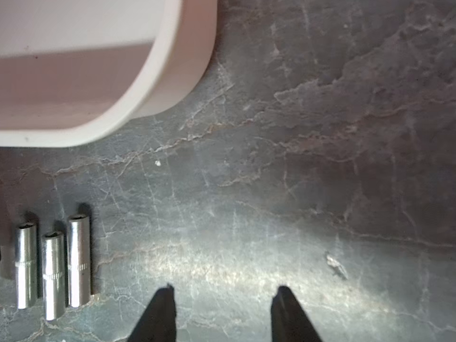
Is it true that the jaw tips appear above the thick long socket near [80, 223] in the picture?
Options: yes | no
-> no
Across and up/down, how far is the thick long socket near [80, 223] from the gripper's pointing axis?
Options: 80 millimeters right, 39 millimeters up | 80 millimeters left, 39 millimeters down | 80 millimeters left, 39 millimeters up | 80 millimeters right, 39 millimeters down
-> 80 millimeters left, 39 millimeters down
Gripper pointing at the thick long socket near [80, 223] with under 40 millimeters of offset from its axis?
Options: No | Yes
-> No
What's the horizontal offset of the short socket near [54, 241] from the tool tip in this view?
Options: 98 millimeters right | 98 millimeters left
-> 98 millimeters left
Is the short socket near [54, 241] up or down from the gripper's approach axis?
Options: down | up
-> down
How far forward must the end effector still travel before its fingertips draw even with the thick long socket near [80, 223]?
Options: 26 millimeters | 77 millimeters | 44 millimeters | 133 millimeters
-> 77 millimeters
